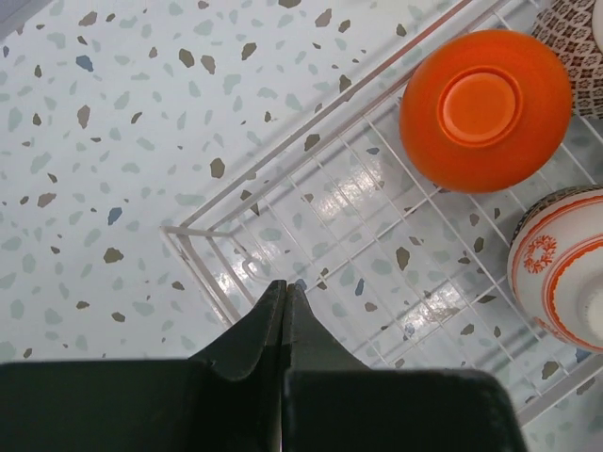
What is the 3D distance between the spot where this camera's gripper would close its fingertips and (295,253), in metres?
0.188

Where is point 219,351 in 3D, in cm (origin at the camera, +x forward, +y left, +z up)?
(8.1, 1.9, -2.7)

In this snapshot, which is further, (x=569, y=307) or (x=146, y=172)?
(x=146, y=172)

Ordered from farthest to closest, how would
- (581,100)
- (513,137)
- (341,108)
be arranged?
(341,108), (581,100), (513,137)

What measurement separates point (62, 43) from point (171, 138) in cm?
15.1

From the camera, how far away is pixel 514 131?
8.54 inches

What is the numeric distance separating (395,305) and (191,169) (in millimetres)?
226

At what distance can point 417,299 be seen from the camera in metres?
0.326

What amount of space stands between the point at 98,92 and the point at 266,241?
0.727ft

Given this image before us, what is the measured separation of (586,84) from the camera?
0.249 metres

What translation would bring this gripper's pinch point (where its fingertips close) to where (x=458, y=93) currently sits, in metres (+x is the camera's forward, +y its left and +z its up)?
(0.073, -0.100, 0.107)

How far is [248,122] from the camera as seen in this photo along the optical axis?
0.344 metres

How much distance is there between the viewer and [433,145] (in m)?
0.242

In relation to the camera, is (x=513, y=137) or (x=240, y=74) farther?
(x=240, y=74)

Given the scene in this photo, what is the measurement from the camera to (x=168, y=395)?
3.2cm

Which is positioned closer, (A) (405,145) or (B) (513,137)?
(B) (513,137)

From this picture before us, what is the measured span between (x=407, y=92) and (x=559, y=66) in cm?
9.2

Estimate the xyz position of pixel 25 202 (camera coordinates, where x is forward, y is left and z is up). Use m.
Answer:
(0.357, 0.277, 0.026)

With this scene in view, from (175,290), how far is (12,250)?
0.559 ft

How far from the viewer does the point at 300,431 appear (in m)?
0.030

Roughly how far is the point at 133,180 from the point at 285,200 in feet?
0.488

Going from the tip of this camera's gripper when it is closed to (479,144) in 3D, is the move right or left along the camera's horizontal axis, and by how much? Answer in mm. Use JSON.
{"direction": "right", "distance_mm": 111}

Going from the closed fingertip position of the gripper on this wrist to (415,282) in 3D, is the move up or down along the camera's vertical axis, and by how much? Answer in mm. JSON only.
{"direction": "down", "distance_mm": 23}

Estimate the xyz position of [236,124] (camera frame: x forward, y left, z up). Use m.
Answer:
(0.344, 0.066, 0.098)

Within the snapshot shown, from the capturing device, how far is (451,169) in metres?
0.246

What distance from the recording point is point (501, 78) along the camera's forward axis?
21.2 centimetres

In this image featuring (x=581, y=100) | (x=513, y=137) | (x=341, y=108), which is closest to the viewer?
(x=513, y=137)
